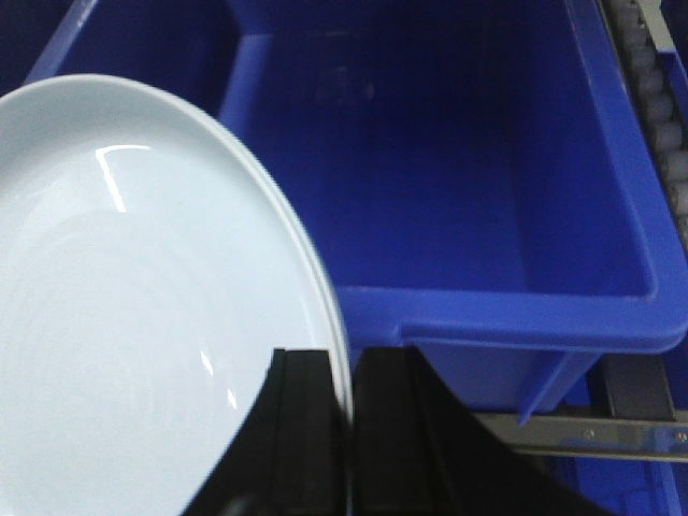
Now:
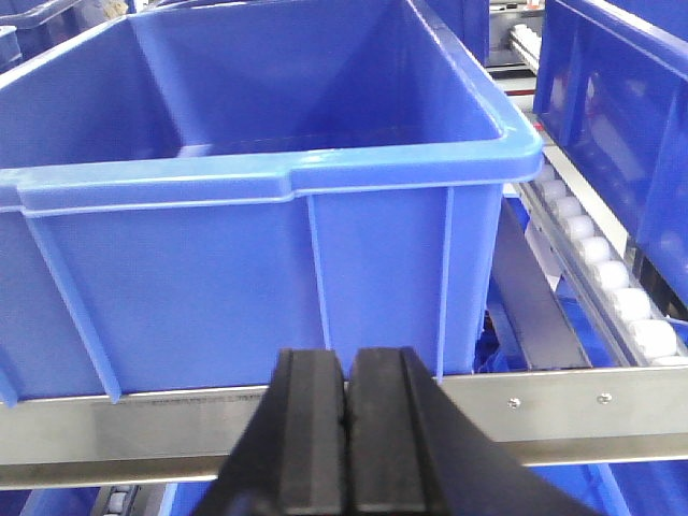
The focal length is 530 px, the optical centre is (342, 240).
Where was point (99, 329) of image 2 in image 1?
hidden
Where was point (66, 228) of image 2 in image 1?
hidden
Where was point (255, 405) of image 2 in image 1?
hidden
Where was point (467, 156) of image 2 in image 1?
[602, 329]
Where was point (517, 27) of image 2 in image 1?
out of view
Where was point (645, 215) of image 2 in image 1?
out of view
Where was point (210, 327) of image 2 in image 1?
hidden
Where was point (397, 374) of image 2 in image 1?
on the gripper
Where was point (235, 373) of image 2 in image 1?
hidden
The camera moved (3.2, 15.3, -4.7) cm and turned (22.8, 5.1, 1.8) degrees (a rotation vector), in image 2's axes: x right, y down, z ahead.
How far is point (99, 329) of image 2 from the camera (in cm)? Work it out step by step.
In image 1: hidden, so can't triangulate
Estimated depth ≈ 30.3 cm
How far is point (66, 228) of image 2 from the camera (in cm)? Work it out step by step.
In image 1: hidden, so can't triangulate
Estimated depth ≈ 26.1 cm
